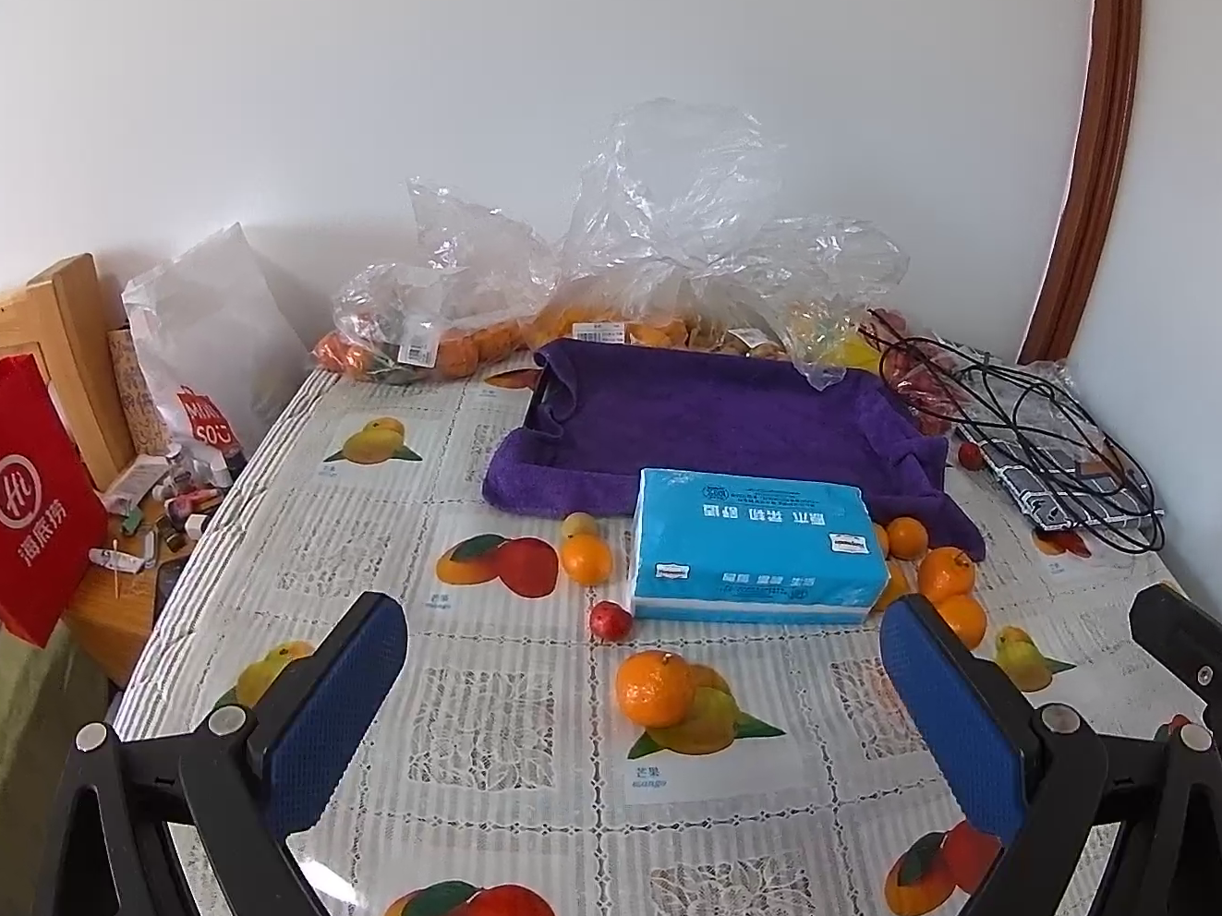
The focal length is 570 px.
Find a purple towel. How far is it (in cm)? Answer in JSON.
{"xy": [616, 413], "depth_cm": 52.1}
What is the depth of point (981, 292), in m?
0.694
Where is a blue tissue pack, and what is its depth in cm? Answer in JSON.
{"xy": [749, 550], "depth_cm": 32.0}
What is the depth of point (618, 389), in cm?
55.2
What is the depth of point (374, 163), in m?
0.555
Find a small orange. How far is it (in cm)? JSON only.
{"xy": [909, 537], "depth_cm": 38.7}
